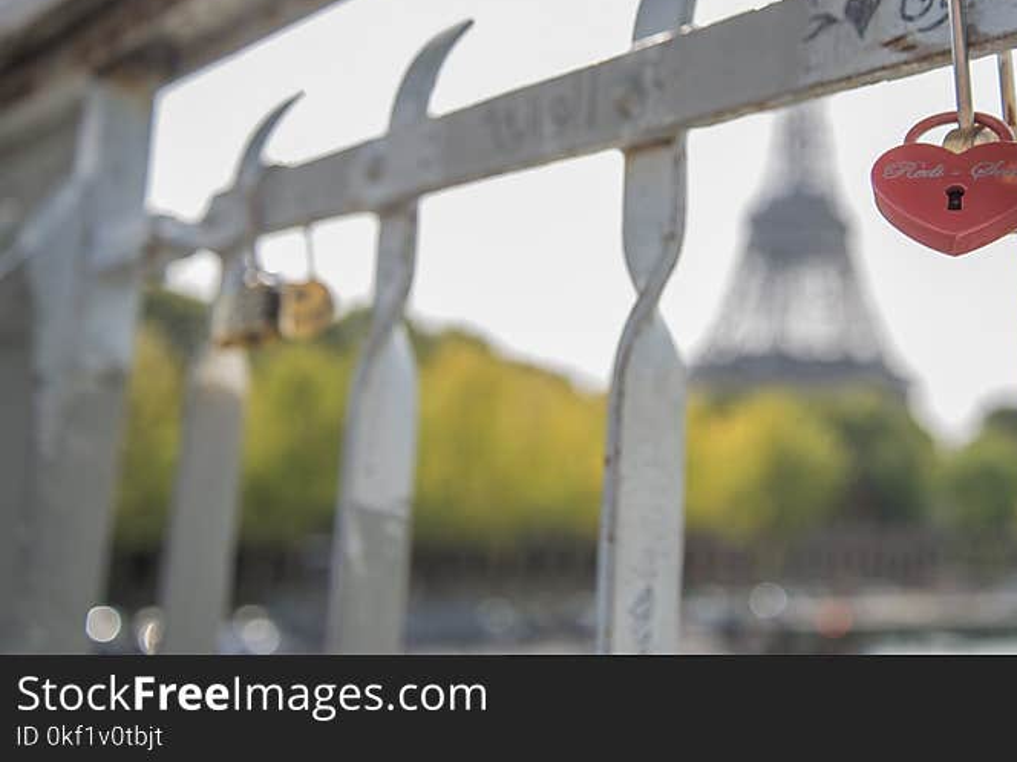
Query: For a 5 cm opening, is the brass padlock on fence near column 305, row 302 narrow enough? Answer yes or no.
Result: yes
Query: the brass padlock on fence near column 305, row 302 vs the white vertical fence post near column 647, row 358, which is further away
Result: the brass padlock on fence
Query: From end to end, how long is the brass padlock on fence near column 305, row 302?
Result: about 5.4 cm
